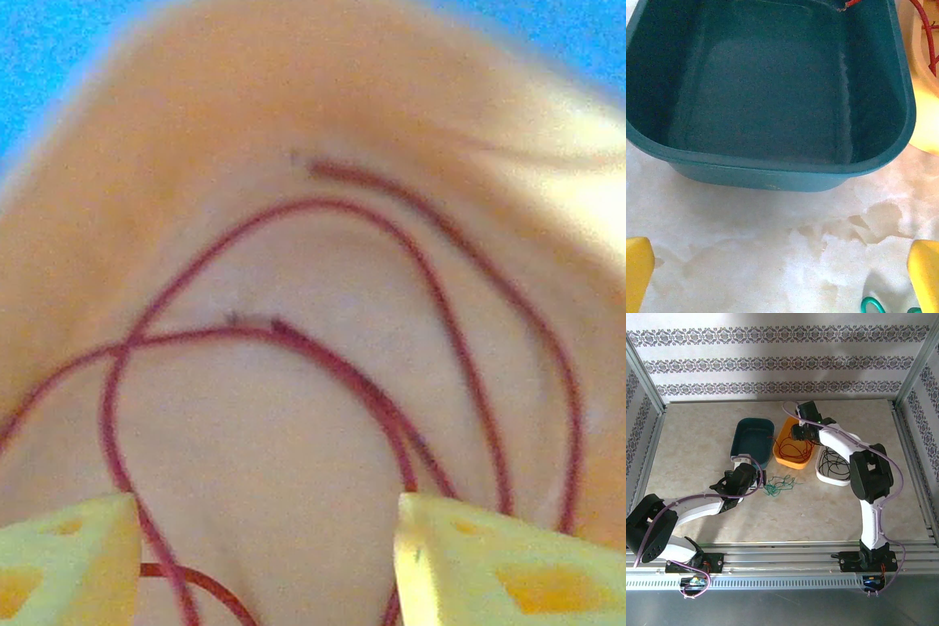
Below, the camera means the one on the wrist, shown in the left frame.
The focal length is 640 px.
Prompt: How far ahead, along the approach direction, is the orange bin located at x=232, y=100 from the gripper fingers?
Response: 0.105 m

